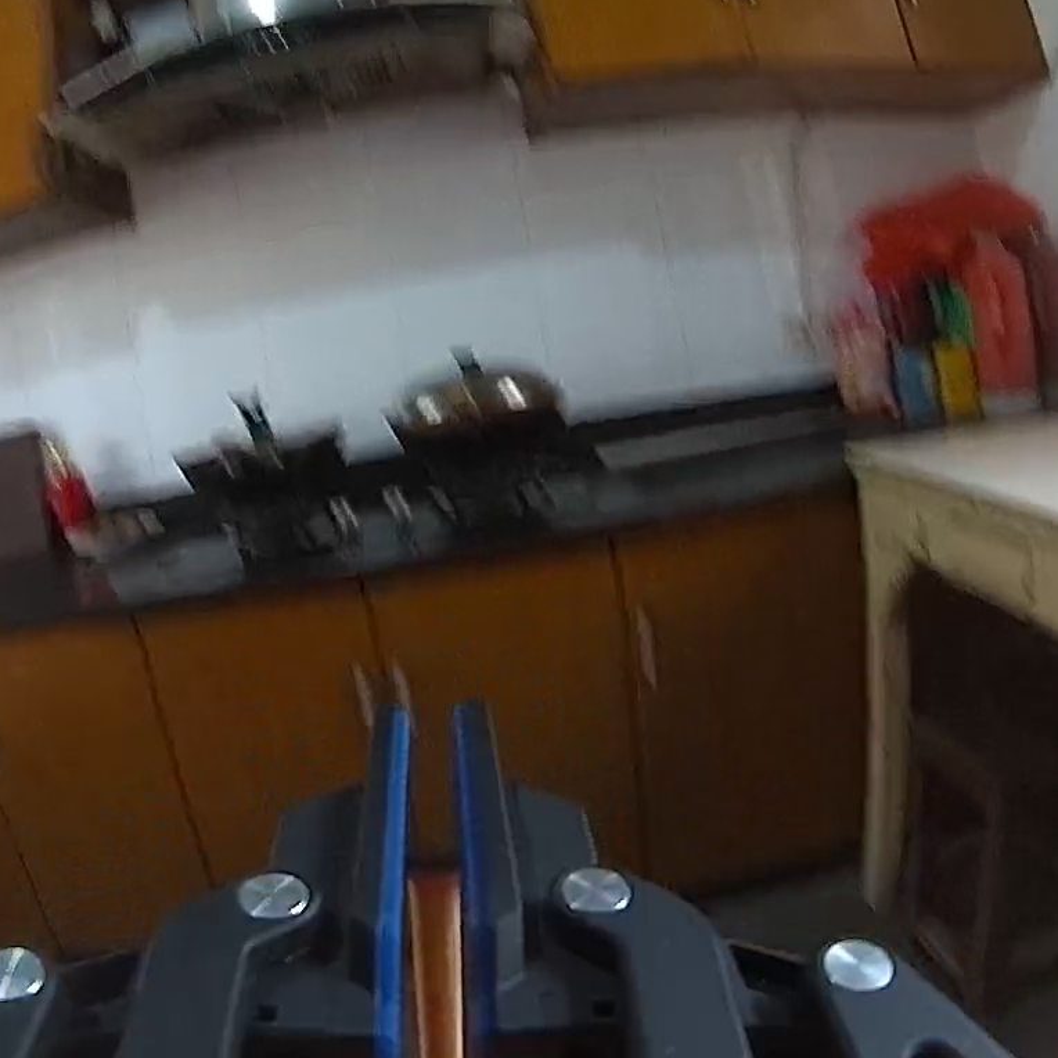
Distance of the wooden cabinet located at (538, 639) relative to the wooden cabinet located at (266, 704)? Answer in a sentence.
In the real scene, the wooden cabinet located at (266, 704) and the wooden cabinet located at (538, 639) are separated by 42.6 centimetres, point to point.
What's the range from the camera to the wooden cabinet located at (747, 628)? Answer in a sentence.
The depth of the wooden cabinet located at (747, 628) is 123.6 centimetres.
